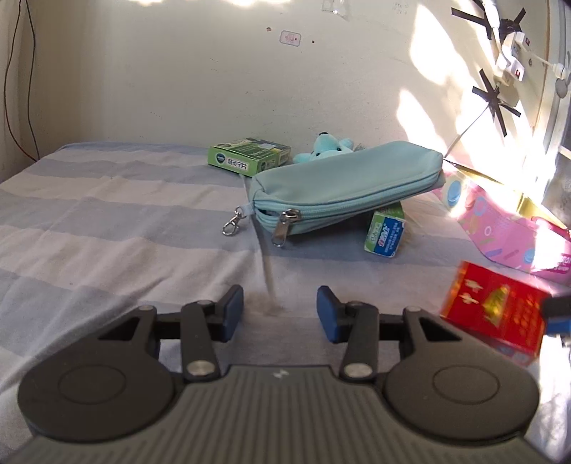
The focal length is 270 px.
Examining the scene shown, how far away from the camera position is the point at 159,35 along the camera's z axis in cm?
32.5

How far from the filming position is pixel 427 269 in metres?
0.229

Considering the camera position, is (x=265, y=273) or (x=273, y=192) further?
(x=273, y=192)

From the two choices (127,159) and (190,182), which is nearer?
(190,182)

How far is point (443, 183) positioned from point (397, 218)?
0.082m

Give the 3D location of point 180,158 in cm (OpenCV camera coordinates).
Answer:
(-14.6, -10.6, 36.9)

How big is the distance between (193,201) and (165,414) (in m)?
0.241

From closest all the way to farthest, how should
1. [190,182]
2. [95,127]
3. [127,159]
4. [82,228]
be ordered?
[82,228], [190,182], [127,159], [95,127]

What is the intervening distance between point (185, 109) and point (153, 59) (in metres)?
0.113

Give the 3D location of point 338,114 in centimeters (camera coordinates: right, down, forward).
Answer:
(10.8, -21.0, 44.4)

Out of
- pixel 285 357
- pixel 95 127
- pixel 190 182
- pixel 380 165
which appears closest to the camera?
pixel 285 357

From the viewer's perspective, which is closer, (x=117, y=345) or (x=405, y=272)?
(x=117, y=345)

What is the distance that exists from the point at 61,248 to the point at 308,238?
0.717ft

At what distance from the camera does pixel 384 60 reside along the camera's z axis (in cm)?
38.9

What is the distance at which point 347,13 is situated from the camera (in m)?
0.336

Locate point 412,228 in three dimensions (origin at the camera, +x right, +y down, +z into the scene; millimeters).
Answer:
(163, -2, 298)

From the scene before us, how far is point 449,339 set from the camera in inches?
2.76

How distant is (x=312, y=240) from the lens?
9.39 inches

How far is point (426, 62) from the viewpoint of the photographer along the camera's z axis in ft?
1.275

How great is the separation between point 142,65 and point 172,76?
63 mm

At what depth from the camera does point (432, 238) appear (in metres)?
0.285

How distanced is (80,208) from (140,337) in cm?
22.2

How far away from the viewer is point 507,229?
24.1 cm
